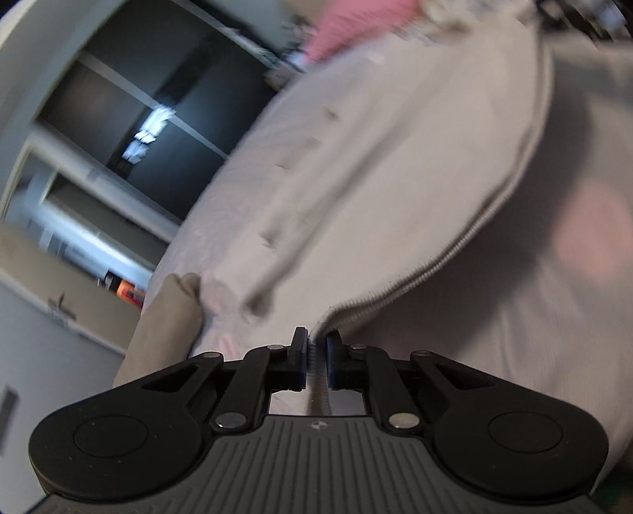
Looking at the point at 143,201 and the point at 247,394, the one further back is the point at 143,201.
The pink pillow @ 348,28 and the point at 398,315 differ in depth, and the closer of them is the point at 398,315.
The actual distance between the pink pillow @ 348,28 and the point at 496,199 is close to 1.113 m.
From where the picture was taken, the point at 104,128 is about 1.737 m away.
